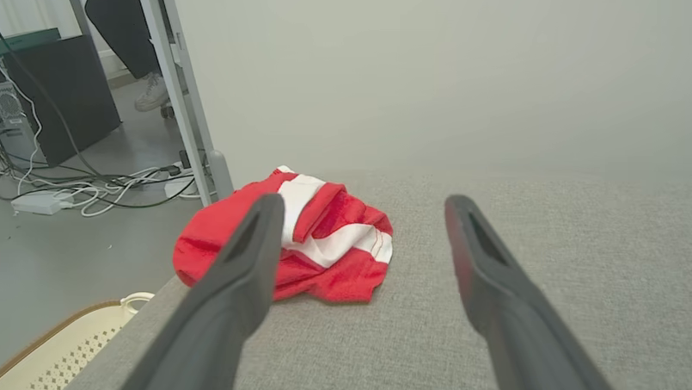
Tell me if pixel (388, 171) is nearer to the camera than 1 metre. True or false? true
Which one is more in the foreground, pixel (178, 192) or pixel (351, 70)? pixel (351, 70)
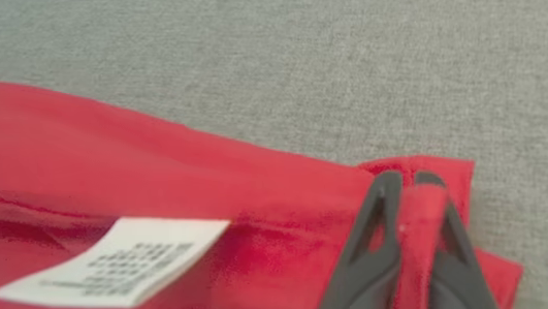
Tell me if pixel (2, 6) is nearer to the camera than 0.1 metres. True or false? false
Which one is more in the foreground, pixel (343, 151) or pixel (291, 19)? pixel (343, 151)
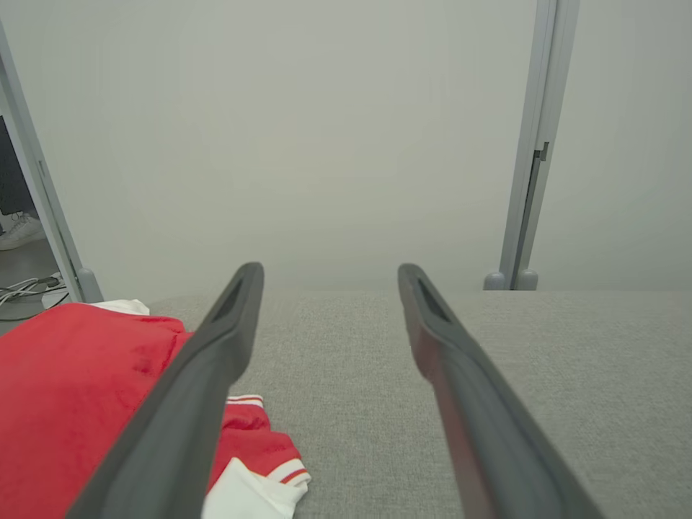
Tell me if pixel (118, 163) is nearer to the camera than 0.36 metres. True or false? false
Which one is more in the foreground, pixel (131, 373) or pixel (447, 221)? pixel (131, 373)
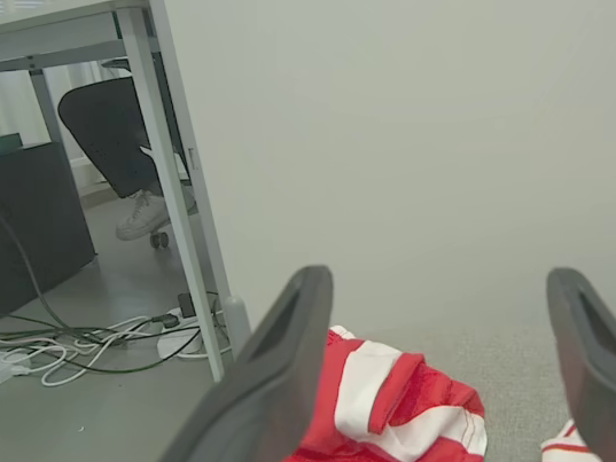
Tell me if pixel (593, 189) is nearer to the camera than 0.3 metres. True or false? false
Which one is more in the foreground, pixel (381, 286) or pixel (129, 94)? pixel (381, 286)
